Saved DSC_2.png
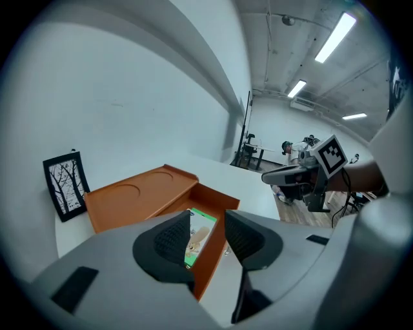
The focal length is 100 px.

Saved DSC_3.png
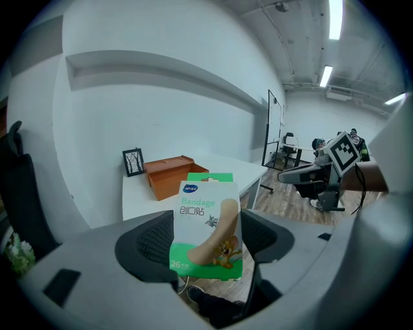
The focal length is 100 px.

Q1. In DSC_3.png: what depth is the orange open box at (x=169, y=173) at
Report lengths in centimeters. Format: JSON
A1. {"answer_cm": 47.5}

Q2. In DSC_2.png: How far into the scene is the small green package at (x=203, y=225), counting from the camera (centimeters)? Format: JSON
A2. {"answer_cm": 21.3}

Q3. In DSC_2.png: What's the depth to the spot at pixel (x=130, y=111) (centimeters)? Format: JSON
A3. {"answer_cm": 32.0}

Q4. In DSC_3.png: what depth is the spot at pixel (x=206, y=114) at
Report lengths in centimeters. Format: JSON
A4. {"answer_cm": 96.2}

